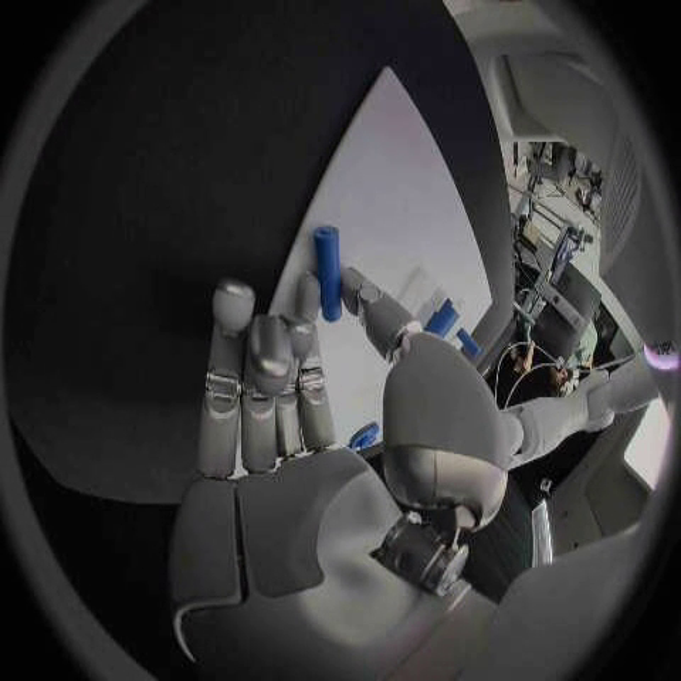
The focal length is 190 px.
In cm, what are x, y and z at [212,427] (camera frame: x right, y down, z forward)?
(-5.6, 3.2, 7.3)

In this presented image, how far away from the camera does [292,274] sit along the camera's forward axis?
114mm

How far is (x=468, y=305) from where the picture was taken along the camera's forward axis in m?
0.249

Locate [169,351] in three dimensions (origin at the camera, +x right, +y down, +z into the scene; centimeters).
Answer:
(-11.9, 0.6, 10.6)

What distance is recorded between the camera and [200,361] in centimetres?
12.2

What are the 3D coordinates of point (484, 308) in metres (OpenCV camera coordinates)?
(0.284, -0.048, 0.298)

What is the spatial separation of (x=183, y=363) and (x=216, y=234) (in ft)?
0.276

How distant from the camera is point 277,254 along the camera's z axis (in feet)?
0.350

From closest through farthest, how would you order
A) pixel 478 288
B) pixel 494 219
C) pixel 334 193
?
pixel 334 193, pixel 494 219, pixel 478 288

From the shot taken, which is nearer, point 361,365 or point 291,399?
point 291,399

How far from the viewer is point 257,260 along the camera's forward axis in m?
0.104

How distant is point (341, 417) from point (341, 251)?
0.192 metres

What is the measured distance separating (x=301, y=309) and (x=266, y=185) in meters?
0.064

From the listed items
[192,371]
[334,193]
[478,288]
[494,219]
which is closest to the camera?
[334,193]

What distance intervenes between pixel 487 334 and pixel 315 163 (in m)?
0.539

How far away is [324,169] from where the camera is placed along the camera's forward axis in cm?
9.0

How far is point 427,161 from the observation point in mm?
103

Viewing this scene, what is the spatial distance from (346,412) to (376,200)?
21.2 centimetres

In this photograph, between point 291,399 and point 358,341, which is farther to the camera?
point 358,341

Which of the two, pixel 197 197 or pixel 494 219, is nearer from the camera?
pixel 197 197

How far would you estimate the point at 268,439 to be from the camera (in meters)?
0.086

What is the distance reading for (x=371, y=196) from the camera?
10.5 centimetres

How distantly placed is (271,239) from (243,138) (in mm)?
47
